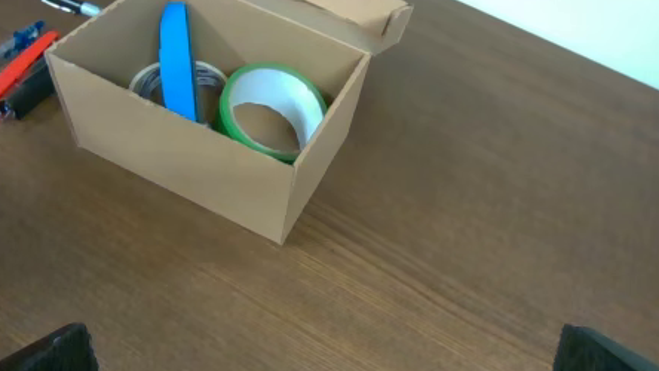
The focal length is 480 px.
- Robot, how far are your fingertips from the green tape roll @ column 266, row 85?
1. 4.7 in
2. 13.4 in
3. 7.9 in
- 2
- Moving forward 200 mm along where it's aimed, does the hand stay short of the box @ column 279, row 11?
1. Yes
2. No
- 1
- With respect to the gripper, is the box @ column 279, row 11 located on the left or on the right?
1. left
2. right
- 1
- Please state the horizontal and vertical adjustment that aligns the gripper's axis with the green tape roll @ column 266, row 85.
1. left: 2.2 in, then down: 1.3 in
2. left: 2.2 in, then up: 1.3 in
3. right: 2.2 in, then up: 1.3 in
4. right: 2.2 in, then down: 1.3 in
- 1
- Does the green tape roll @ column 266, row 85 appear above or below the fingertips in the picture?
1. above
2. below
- 1
